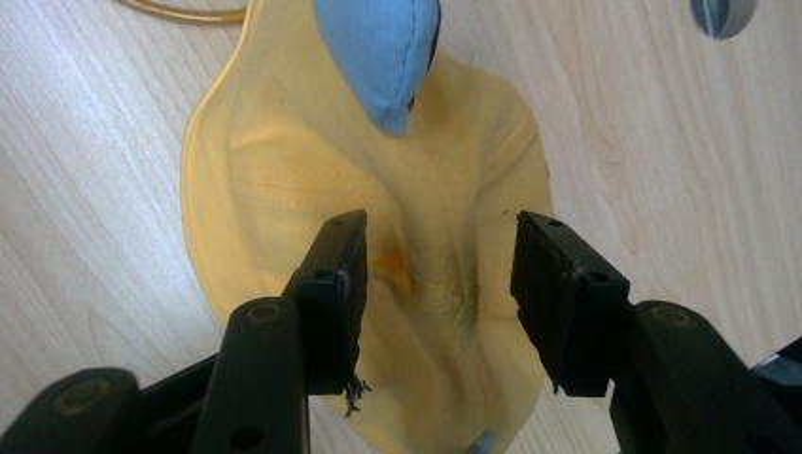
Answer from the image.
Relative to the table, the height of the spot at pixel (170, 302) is 0mm.
